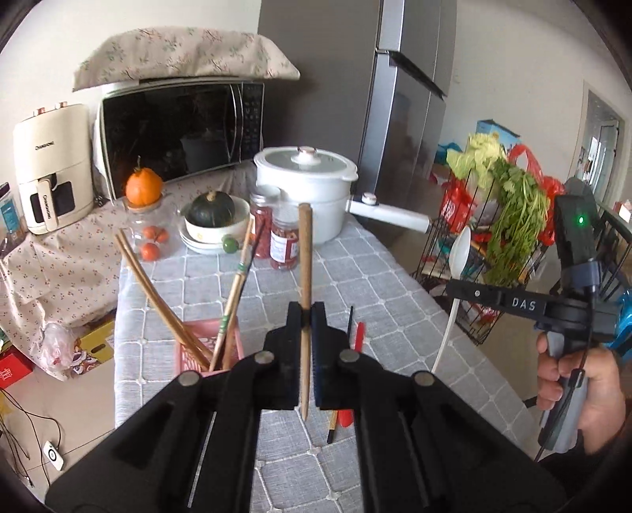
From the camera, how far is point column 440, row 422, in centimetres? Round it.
4 centimetres
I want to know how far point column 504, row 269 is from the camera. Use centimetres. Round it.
35 centimetres
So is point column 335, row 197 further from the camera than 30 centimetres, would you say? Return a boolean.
true
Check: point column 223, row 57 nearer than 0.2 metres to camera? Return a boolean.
false
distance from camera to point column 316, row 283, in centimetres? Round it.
47 centimetres
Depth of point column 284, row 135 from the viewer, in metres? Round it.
0.83 metres
